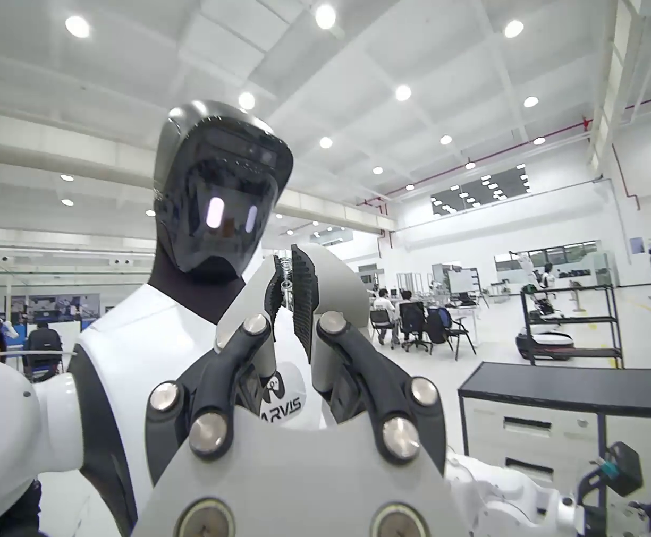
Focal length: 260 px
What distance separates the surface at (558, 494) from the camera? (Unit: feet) 1.1
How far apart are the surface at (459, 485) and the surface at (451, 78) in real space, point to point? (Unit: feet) 17.1
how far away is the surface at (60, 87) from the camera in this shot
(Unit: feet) 9.5
